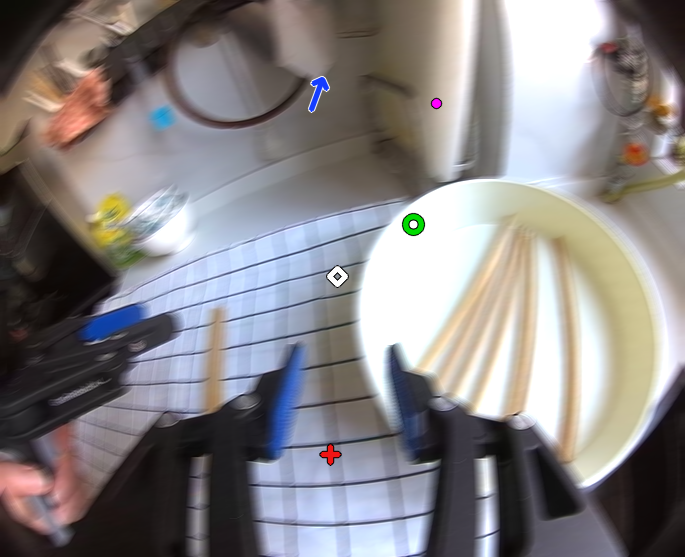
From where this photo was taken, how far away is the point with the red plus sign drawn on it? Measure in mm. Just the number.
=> 198
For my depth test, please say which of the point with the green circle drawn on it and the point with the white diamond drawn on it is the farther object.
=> point with the white diamond drawn on it
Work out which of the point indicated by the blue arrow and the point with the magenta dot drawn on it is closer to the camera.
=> point with the magenta dot drawn on it
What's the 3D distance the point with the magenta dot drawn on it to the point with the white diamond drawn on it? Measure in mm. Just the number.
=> 222
